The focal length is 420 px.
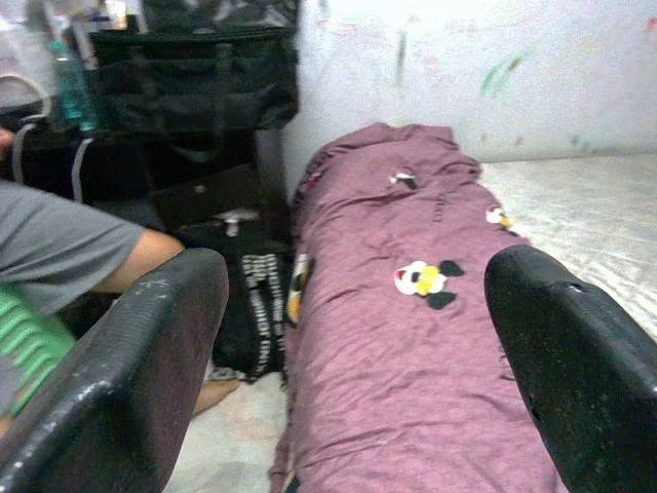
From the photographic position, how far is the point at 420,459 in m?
0.459

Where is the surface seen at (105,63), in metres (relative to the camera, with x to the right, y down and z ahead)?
(-0.484, -0.397, 0.901)

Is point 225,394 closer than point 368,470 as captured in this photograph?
No

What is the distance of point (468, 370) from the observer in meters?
0.573

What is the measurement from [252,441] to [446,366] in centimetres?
58.4

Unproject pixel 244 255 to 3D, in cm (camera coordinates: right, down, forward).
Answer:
(-22.2, 2.0, 109.9)

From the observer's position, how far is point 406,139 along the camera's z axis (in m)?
1.257

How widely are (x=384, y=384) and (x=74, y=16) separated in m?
1.120

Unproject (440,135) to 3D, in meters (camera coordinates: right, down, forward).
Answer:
(0.336, -0.341, 1.269)

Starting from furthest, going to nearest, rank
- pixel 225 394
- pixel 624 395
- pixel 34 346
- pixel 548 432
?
1. pixel 225 394
2. pixel 34 346
3. pixel 548 432
4. pixel 624 395

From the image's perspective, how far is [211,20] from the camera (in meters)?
1.137

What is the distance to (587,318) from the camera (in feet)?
0.212

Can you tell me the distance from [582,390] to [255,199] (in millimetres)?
1027

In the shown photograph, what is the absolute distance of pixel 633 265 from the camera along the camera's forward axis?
31.47 inches

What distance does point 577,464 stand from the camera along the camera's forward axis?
0.068 meters

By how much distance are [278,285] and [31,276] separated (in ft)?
1.833

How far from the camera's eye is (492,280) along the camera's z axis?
9.8 centimetres

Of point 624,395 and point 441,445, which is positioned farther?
point 441,445

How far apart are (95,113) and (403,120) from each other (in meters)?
0.862

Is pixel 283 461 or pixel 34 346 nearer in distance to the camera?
pixel 34 346

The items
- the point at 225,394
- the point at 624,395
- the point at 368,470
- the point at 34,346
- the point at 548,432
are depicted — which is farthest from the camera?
the point at 225,394

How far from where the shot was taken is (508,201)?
1.085 metres

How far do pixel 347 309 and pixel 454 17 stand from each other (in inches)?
37.21
